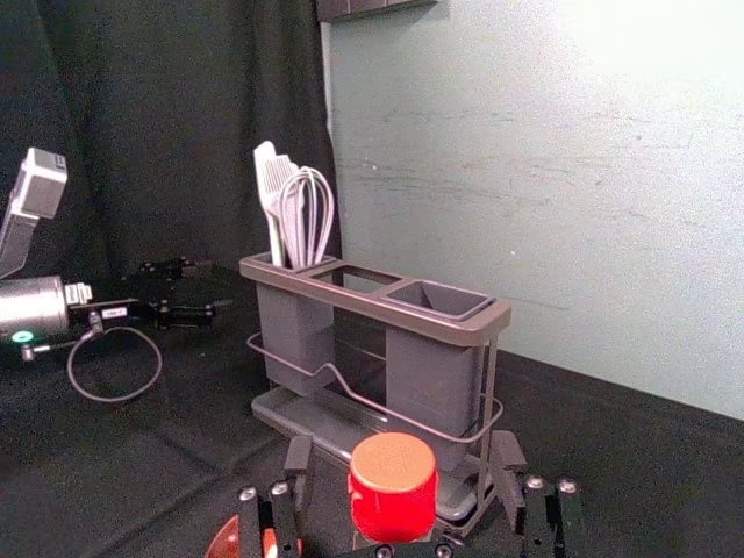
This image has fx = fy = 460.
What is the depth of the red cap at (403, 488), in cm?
15.0
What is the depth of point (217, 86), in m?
0.872
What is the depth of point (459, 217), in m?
0.880
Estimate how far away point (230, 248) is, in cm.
99.6
